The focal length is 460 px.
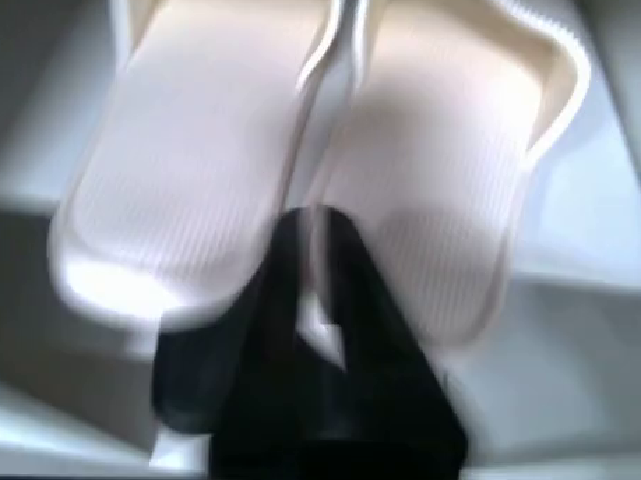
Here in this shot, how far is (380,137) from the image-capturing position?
171 mm

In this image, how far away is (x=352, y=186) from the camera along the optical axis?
15.8 cm

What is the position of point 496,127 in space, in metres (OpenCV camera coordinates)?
(0.068, -0.044, 0.184)

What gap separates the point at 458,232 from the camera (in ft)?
0.53

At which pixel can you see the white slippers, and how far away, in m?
(388, 161), 0.165 m

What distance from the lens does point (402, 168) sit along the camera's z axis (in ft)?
0.54

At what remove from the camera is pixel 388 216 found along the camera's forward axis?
0.511 feet

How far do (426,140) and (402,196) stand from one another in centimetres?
2.8

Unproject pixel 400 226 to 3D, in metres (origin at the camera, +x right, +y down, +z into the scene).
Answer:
(0.026, -0.004, 0.155)

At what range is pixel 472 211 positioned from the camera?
0.542 ft

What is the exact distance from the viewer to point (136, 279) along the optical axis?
14.2 centimetres

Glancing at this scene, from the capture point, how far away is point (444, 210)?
16.1 centimetres
